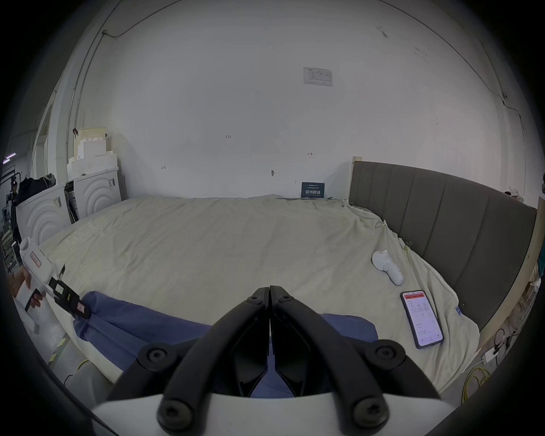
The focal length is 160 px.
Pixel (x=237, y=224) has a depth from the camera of 26.7 in.
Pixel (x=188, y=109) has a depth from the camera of 39.6 in.
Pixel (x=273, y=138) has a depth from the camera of 42.5 in.
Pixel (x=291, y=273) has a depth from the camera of 15.8 in.
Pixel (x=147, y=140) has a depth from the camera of 43.2 in.
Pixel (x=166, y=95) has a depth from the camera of 37.1 in.
